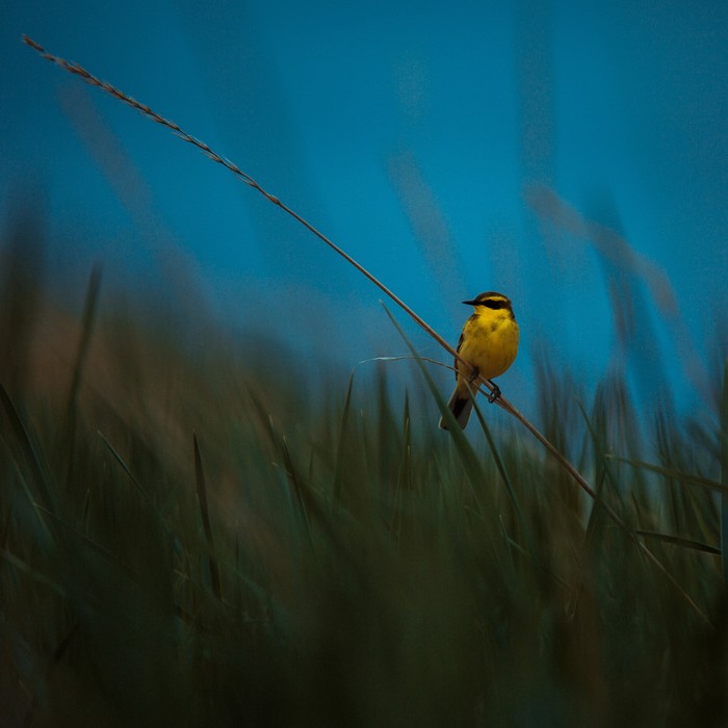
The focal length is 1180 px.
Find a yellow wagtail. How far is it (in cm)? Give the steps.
Pixel: (483, 352)
Endpoints: (459, 424), (501, 293)
Span in the image = √((501 - 459)² + (424 - 293)²) = 138 px
Actual span ≈ 11.5 cm
Distance = focal length × actual span / span in the image = 1180 × 11.5 / 138 = 98.3 cm
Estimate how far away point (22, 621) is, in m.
0.507
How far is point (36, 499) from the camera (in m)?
0.514
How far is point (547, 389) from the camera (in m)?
0.522
